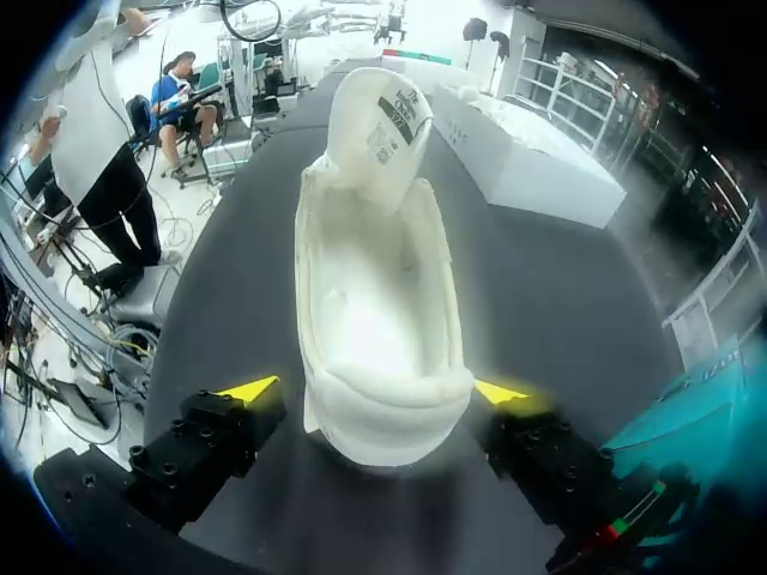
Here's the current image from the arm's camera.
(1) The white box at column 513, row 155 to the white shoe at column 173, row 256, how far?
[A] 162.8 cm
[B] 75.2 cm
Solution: [A]
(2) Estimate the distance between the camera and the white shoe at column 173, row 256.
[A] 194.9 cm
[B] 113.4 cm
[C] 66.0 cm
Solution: [B]
